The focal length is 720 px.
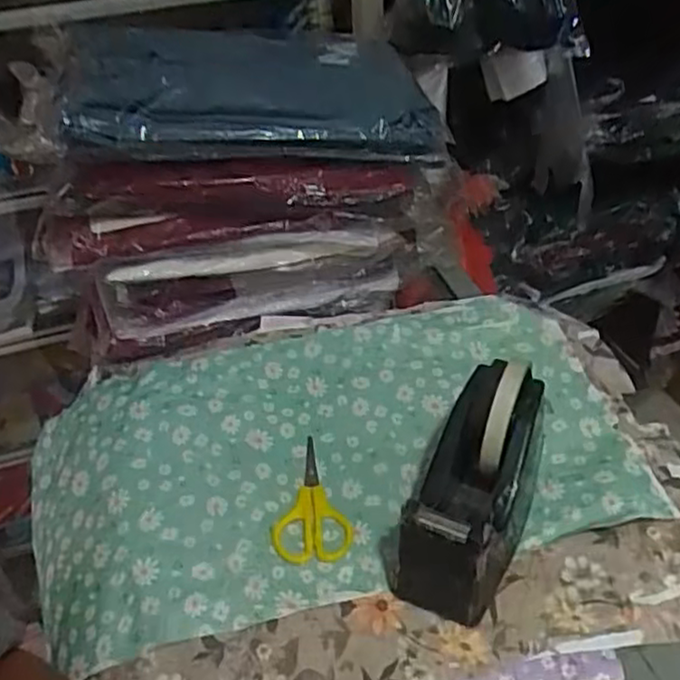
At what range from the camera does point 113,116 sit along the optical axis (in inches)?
22.74

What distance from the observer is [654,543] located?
0.47m

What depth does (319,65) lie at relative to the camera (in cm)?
61.8

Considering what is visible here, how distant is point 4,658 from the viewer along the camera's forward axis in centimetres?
40.3

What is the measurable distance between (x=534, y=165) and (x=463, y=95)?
24.1 cm

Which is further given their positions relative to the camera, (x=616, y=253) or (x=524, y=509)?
(x=616, y=253)

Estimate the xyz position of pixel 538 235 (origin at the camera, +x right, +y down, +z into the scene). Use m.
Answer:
(0.362, -0.191, 1.308)

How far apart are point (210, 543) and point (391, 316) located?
258 millimetres

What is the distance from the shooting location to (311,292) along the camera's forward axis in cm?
64.4

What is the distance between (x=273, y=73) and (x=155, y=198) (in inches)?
5.80

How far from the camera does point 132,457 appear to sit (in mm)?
540

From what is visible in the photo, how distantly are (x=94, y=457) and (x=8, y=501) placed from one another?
889 millimetres

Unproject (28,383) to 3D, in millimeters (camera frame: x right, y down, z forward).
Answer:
(-560, 79, 1288)

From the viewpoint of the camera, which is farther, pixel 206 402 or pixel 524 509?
pixel 206 402

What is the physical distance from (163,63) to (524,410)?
405 mm

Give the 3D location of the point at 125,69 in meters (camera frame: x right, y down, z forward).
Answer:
(-0.181, -0.228, 0.603)

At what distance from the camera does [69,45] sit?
0.63m

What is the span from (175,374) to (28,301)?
57.7cm

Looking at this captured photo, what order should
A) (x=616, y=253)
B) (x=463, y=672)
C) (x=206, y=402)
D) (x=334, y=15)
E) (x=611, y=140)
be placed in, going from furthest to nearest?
(x=616, y=253) > (x=611, y=140) > (x=334, y=15) > (x=206, y=402) > (x=463, y=672)

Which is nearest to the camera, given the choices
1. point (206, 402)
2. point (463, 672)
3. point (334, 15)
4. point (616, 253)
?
point (463, 672)

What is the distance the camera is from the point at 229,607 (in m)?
0.45

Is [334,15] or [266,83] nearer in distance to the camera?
[266,83]

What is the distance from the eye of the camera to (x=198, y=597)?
453 mm
